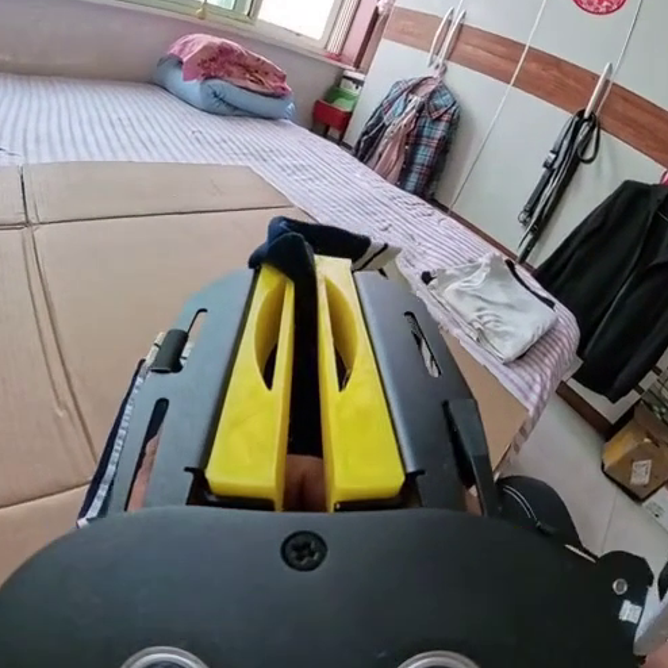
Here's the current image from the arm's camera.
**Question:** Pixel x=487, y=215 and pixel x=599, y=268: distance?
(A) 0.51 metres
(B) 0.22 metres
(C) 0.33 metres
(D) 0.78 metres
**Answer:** (D)

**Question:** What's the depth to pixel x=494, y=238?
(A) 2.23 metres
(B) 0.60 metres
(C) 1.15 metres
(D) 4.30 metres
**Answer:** (A)

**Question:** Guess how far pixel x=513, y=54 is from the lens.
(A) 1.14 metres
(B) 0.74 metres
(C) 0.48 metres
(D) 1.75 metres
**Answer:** (D)

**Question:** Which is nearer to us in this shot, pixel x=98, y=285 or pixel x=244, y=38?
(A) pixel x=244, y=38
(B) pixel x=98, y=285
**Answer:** (B)

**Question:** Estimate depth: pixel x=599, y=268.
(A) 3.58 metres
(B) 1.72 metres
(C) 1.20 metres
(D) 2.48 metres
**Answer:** (B)

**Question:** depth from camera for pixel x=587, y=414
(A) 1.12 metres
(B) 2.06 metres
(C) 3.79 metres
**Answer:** (B)

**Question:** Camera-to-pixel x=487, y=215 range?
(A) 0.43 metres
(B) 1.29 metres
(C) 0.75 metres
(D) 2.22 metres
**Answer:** (D)

